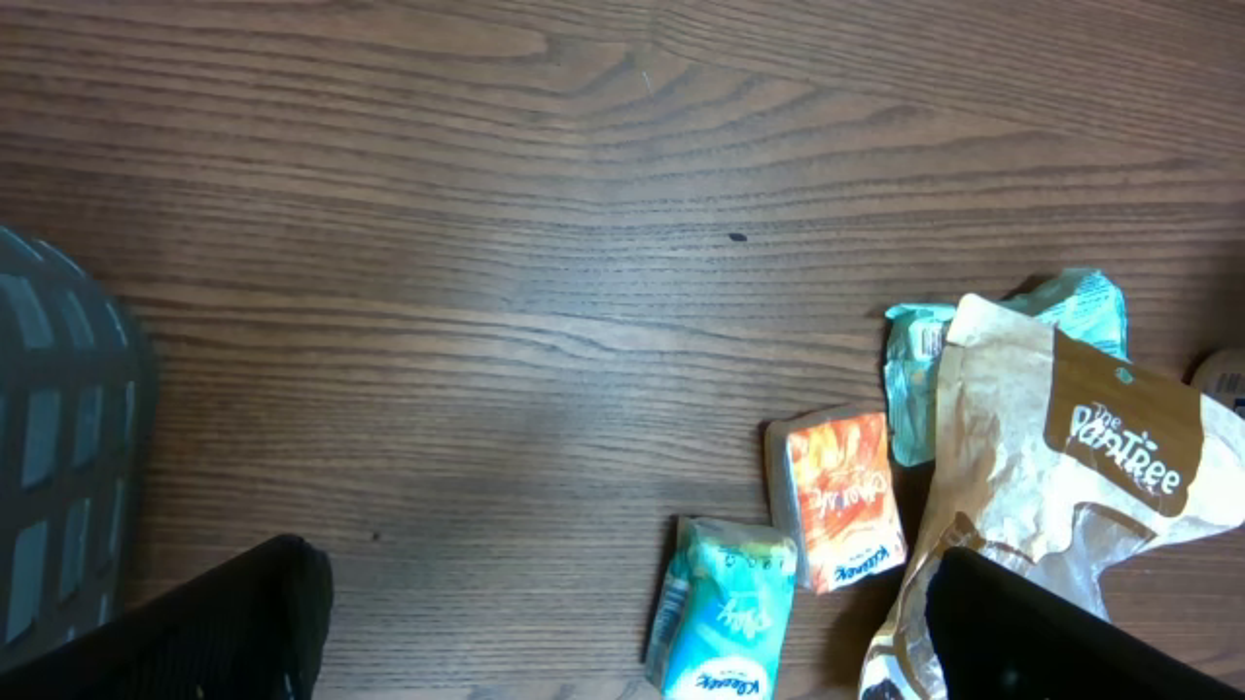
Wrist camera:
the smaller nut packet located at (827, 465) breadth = 5.5 centimeters
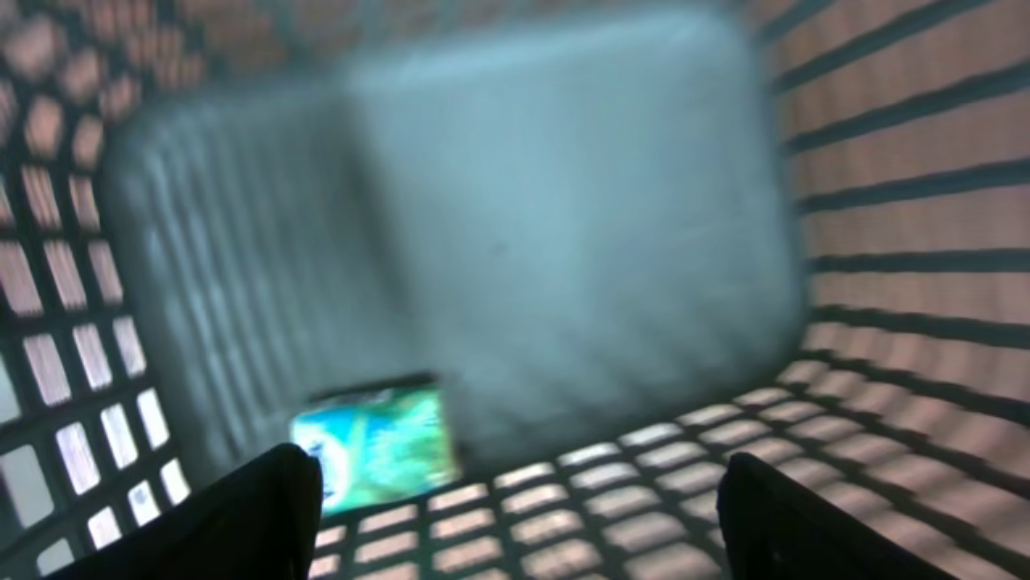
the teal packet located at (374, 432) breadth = 6.6 centimeters
